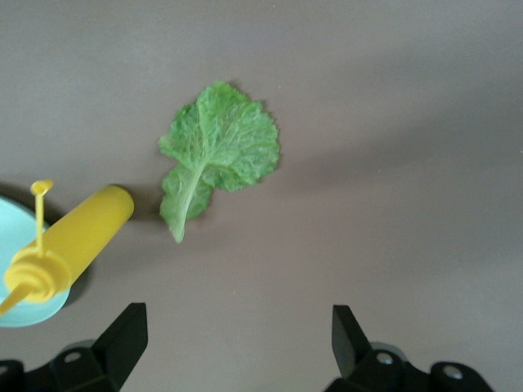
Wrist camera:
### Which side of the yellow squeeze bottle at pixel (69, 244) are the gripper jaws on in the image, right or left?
right

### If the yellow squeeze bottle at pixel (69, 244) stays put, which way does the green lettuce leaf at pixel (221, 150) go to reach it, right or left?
left

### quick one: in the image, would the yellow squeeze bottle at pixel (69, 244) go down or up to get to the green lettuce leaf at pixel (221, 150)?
up

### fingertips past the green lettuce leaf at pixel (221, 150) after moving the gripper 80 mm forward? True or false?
false

